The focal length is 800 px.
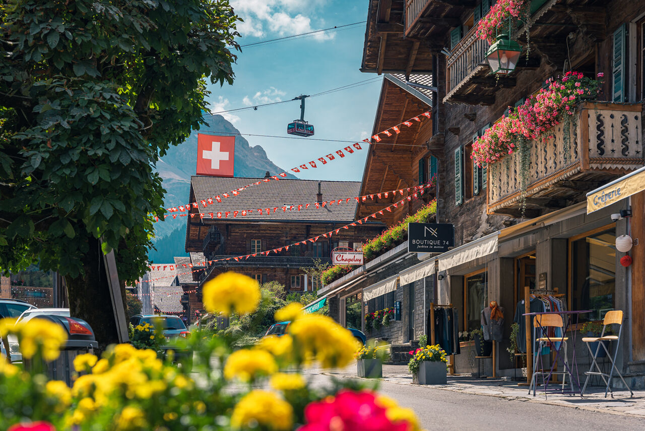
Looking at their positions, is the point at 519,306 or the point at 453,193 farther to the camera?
the point at 453,193

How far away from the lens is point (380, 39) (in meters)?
24.9

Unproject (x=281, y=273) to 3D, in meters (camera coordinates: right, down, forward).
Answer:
(-2.63, 3.77, 51.75)

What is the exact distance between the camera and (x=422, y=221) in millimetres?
23281

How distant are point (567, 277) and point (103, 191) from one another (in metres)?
9.54

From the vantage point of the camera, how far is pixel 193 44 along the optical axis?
1016 cm

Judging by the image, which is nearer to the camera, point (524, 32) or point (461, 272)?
point (524, 32)

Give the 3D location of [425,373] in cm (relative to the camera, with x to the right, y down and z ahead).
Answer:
(184, 283, 1434)

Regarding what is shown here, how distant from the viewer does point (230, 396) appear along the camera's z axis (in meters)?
2.33

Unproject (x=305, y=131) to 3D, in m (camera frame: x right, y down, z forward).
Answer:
(-1.26, -6.23, 59.72)

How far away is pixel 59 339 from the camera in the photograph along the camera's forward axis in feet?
7.30

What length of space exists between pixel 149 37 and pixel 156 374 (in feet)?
26.1

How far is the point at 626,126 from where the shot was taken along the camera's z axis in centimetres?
1222

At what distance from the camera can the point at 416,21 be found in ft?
67.5

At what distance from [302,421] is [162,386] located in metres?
0.40

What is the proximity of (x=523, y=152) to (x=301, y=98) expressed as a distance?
31.6m

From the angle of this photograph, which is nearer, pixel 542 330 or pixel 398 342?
pixel 542 330

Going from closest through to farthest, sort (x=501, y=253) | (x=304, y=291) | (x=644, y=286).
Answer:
1. (x=644, y=286)
2. (x=501, y=253)
3. (x=304, y=291)

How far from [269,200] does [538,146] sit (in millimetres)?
41765

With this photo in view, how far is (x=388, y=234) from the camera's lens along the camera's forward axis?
27938mm

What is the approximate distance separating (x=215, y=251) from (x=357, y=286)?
75.1 ft

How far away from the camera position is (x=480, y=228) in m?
18.7

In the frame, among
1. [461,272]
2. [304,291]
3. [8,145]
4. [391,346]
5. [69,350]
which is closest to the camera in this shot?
[69,350]
